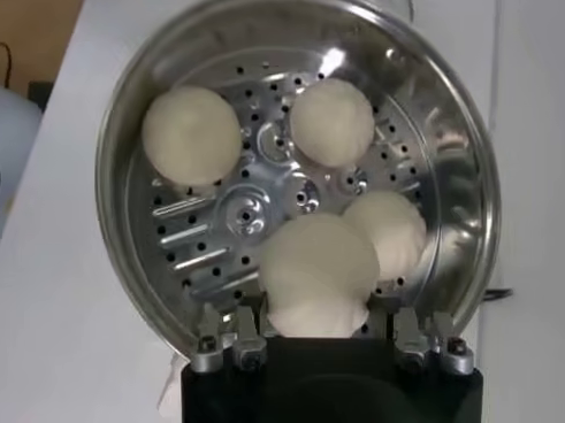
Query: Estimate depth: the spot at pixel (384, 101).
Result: Roughly 37.1 cm from the viewpoint.
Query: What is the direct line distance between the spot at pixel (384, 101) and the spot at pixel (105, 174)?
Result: Around 26.2 cm, point to point.
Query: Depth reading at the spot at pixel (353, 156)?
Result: The spot at pixel (353, 156) sits about 34.0 cm away.
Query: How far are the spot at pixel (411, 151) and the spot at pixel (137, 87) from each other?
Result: The distance is about 24.9 cm.
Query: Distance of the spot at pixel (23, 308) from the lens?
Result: Its depth is about 40.3 cm.
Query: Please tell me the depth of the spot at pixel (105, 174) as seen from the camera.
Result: Its depth is about 23.7 cm.
